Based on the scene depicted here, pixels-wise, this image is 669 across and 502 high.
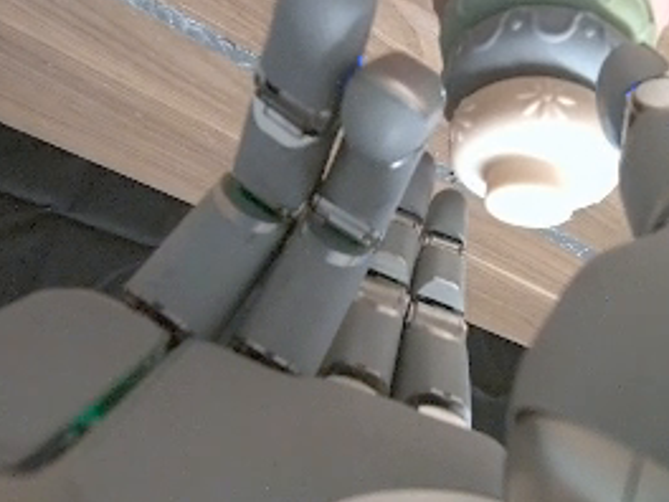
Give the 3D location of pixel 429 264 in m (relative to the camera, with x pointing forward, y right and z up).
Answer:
(0.143, 0.025, -0.003)

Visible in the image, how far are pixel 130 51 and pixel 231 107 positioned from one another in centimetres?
6.5

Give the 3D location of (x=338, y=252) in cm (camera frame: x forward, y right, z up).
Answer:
(10.6, 0.1, 0.0)

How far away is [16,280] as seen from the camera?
487mm

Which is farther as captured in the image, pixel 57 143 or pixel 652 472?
pixel 57 143

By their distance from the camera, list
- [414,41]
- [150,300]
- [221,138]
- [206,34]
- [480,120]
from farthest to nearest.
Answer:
[221,138], [206,34], [414,41], [480,120], [150,300]

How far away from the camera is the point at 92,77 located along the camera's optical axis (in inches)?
15.47

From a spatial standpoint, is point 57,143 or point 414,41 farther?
point 57,143

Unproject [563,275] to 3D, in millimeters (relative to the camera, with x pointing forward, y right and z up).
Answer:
(481, 205, -20)

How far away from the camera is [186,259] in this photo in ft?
0.315

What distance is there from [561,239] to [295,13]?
1.242 ft

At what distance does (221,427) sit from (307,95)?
5.2cm

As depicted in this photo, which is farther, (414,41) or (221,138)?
(221,138)

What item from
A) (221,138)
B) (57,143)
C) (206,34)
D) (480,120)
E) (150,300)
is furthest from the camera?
(57,143)

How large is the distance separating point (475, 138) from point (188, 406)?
95 mm

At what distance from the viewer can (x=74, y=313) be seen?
0.257ft

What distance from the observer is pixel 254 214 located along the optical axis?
0.343 ft

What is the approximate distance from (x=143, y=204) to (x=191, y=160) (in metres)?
0.098

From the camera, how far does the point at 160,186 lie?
1.763 feet

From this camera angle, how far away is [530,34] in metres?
0.140

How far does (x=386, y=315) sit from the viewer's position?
12.5 cm

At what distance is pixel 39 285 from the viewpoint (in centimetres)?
49.5

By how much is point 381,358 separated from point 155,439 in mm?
61
